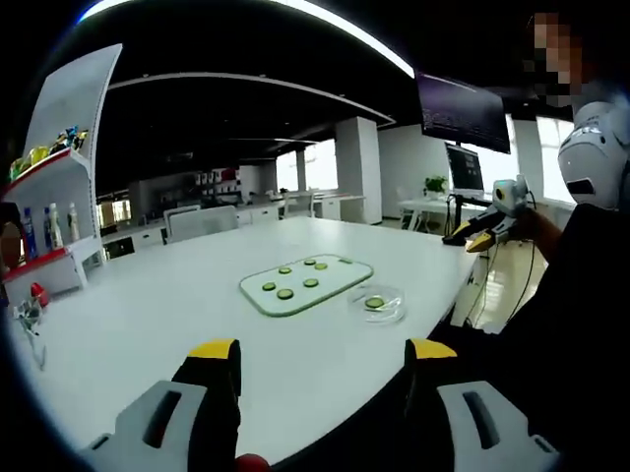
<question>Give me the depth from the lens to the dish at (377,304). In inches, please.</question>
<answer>13.6 inches</answer>
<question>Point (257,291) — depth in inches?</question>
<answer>16.5 inches</answer>
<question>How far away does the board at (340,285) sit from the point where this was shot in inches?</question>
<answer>16.9 inches</answer>
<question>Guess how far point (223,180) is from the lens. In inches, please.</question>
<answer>215.1 inches</answer>
